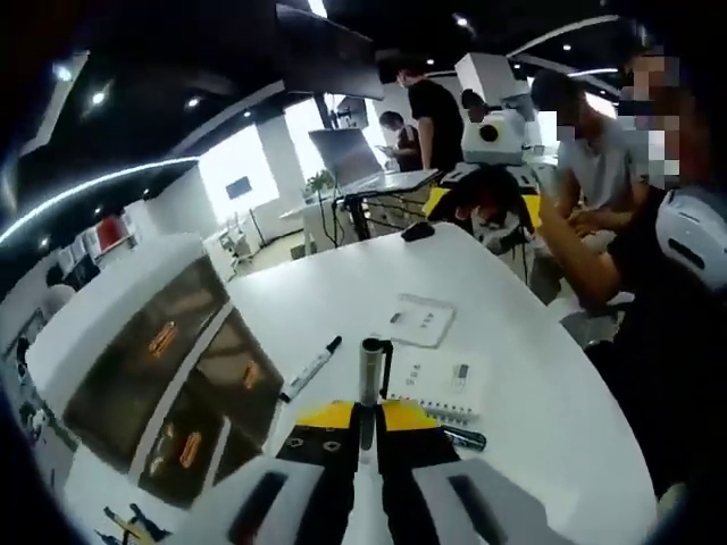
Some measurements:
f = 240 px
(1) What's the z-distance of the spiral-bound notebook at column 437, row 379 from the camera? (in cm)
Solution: 23.7 centimeters from the camera.
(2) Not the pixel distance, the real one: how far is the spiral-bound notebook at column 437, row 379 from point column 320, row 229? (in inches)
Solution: Around 82.4 inches.
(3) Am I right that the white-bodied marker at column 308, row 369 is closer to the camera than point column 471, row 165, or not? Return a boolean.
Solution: false
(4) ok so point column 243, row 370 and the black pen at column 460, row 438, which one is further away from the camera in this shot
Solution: Looks like point column 243, row 370.
